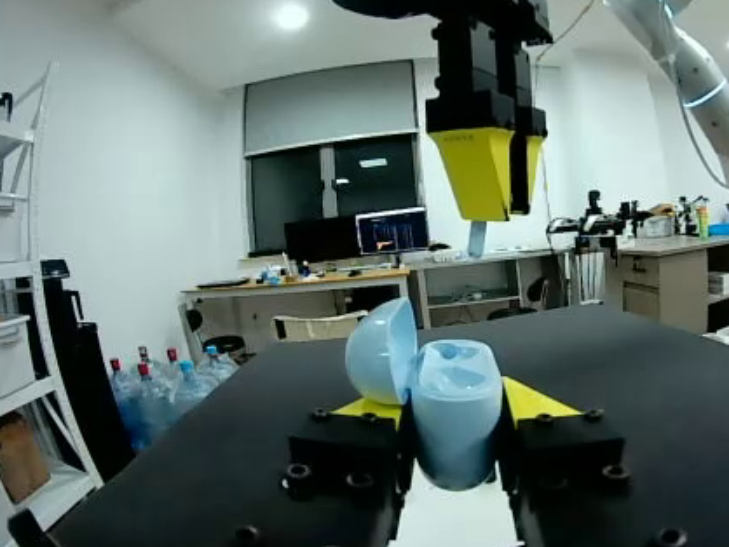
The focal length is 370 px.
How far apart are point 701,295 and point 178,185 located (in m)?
3.579

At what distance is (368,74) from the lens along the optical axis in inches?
114.98

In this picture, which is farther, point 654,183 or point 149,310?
point 654,183

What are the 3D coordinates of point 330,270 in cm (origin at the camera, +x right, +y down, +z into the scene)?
(-26.2, -1.8, 281.5)

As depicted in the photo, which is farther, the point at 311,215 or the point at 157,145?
the point at 311,215

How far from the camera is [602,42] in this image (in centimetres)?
218.3

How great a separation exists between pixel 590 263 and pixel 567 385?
234.4 centimetres

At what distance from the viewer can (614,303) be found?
182.2 centimetres

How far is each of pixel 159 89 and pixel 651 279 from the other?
11.277 ft

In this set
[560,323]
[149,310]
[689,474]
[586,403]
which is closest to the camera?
[689,474]

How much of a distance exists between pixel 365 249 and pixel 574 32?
2.472 m

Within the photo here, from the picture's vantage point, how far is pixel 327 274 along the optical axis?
2581 millimetres

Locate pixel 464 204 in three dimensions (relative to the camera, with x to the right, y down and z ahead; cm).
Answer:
(3.8, -2.6, 13.5)

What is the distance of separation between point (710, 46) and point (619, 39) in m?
0.936

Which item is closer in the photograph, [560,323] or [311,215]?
[560,323]

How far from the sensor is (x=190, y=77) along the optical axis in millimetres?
2599

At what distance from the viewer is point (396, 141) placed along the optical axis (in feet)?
9.904

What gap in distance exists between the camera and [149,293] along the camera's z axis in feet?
7.246

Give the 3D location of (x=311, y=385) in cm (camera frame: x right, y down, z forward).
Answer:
(-7.6, 15.0, 47.8)

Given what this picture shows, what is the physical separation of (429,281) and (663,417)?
2.686 meters

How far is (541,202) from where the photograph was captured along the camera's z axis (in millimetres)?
2748

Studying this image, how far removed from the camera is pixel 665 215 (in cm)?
200.0

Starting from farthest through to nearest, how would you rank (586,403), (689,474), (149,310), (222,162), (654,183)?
(222,162) → (654,183) → (149,310) → (586,403) → (689,474)
